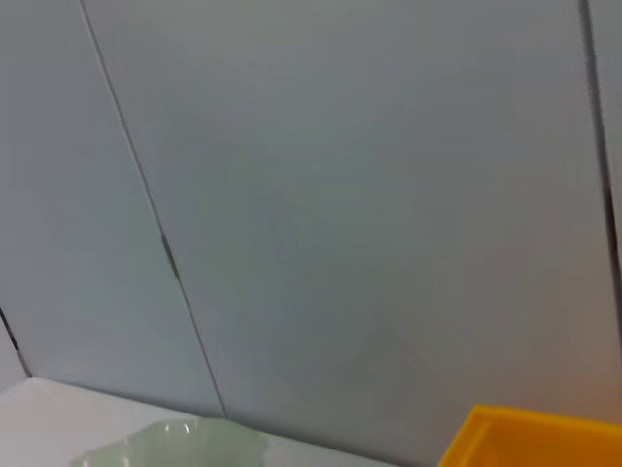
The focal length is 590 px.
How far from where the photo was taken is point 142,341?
65.9 centimetres

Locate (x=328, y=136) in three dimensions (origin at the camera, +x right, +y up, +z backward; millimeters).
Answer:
(8, 70, -418)

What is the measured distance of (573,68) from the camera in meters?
0.320

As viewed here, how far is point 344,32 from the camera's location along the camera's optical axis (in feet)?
1.253

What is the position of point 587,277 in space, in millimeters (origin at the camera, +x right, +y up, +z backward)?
(162, -26, -357)

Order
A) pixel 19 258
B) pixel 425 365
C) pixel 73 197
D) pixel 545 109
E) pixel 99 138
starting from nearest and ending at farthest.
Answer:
pixel 545 109
pixel 425 365
pixel 99 138
pixel 73 197
pixel 19 258

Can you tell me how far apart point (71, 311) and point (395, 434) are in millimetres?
434

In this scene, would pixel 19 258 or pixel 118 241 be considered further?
pixel 19 258

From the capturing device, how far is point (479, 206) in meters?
0.378

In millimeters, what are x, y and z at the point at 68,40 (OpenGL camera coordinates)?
(-222, 174, -531)

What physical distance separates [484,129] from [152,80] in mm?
281

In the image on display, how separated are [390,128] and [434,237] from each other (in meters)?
0.080

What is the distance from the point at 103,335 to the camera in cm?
70.0

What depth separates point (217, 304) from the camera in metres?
0.559

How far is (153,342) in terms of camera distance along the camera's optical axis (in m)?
0.648

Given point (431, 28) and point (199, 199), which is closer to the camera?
point (431, 28)

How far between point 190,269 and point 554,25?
0.376 metres

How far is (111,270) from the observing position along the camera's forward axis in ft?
2.092

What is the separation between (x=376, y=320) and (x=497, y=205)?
0.457 ft

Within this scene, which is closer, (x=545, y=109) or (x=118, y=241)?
(x=545, y=109)

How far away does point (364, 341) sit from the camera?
18.64 inches

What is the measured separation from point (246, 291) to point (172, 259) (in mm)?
91

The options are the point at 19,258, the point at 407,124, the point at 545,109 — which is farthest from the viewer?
the point at 19,258
